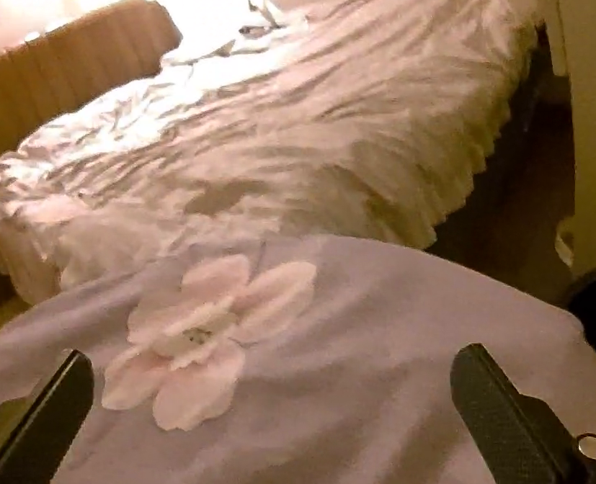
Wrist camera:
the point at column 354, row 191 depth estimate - 60.6 centimetres
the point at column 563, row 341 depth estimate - 19.0 centimetres
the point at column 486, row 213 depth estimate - 89.7 centimetres
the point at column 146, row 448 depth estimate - 23.3 centimetres
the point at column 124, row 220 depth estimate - 67.6 centimetres
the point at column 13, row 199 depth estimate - 135.0 centimetres
